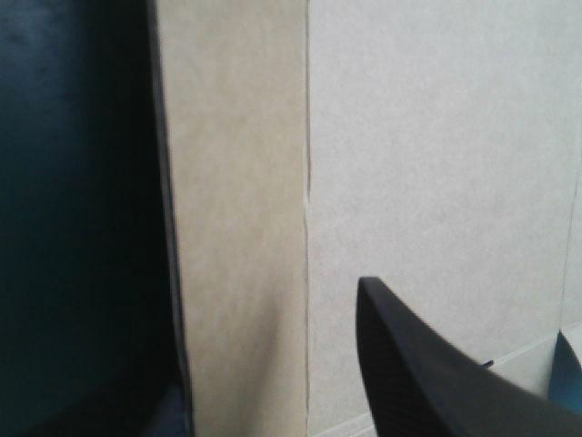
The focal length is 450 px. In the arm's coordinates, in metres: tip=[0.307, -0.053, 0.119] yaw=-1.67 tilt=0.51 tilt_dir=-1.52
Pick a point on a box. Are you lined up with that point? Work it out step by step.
Box: at (436, 137)
Where the gripper would land: (225, 252)
Offset right in the image ~ 0.105 m
Offset up in the image ~ 0.030 m
Image right, in the arm's axes = (cos(yaw), sin(yaw)) = (cos(-1.67), sin(-1.67)) = (-0.099, -0.995)
Image up, in the arm's axes = (-sin(yaw), cos(yaw)) = (0.995, -0.099)
Move = offset right * image right + offset up * image up = 0.105 * (-0.099, -0.995) + 0.030 * (0.995, -0.099) = (0.019, -0.107) m
Target = tip + move = (0.307, -0.053) + (0.019, -0.107) = (0.326, -0.160) m
Distance to move = sqrt(0.019**2 + (-0.107)**2) = 0.109 m
Lined up (within 0.02 m)? 0.109 >= 0.02, so no
